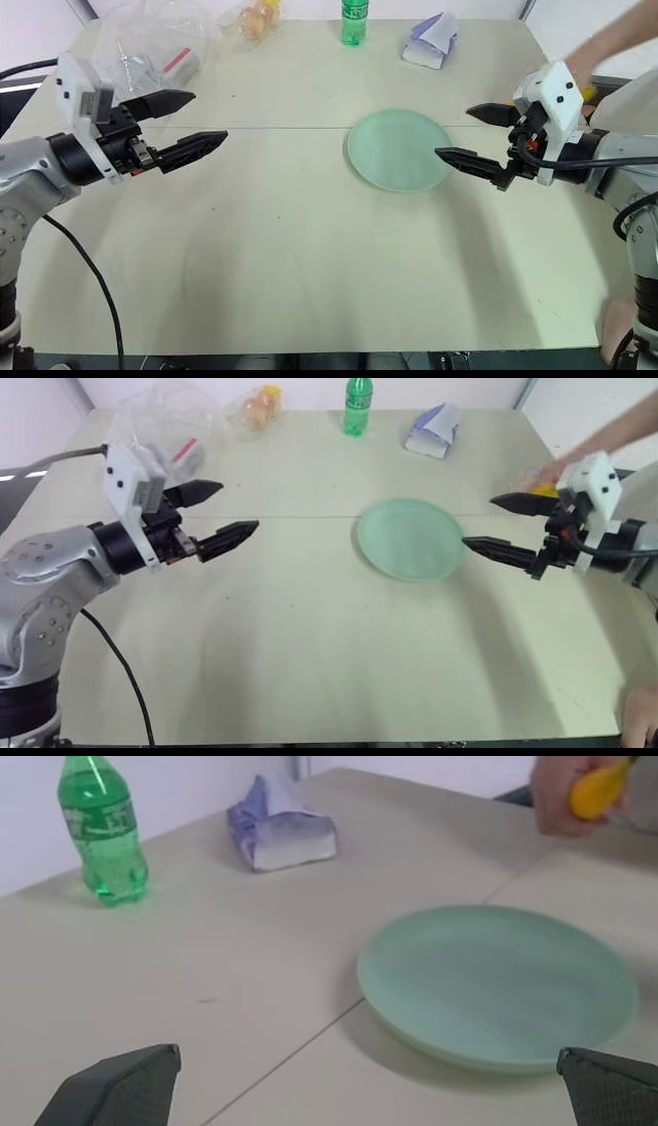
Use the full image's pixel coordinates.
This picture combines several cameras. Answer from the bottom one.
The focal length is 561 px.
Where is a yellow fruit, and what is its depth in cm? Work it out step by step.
Position in the image: (595, 790)
Endpoints: (599, 769), (616, 804)
Size in the image = sqrt((616 - 599)^2 + (804 - 769)^2) = 39 px
Physical size: about 3.2 cm
Distance from the camera = focal length * physical size / size in the image = 561 * 3.2 / 39 = 46.0 cm
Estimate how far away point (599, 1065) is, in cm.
9.2
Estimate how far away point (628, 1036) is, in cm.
36.8
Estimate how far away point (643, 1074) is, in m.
0.083
